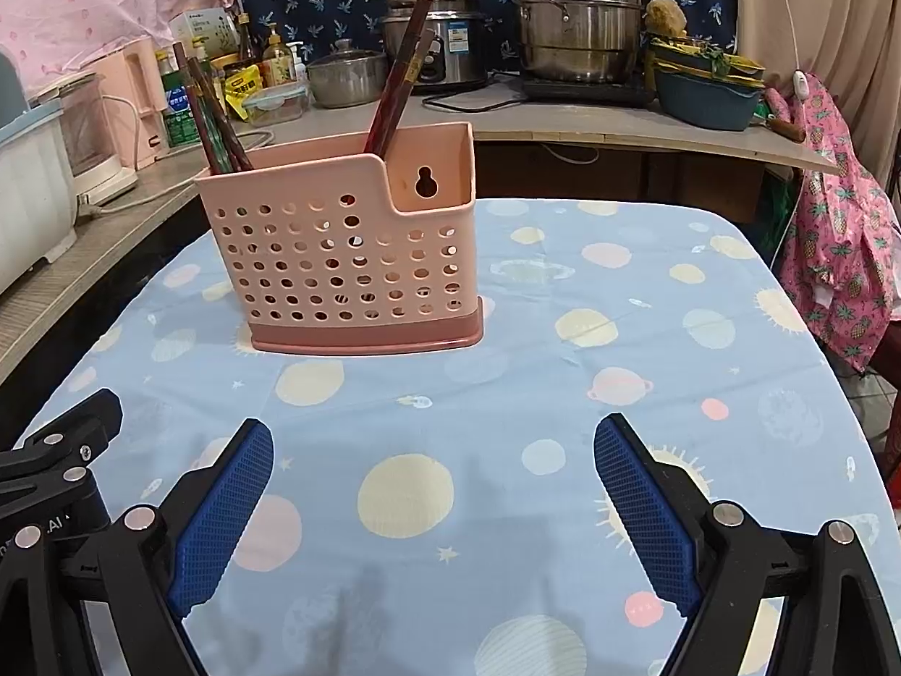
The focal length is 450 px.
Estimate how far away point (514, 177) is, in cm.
79.1
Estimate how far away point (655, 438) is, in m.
0.23
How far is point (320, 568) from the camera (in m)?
0.20
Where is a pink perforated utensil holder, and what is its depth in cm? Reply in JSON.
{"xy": [346, 251], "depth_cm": 28.0}
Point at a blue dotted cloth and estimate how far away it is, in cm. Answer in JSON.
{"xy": [434, 584], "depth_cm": 18.6}
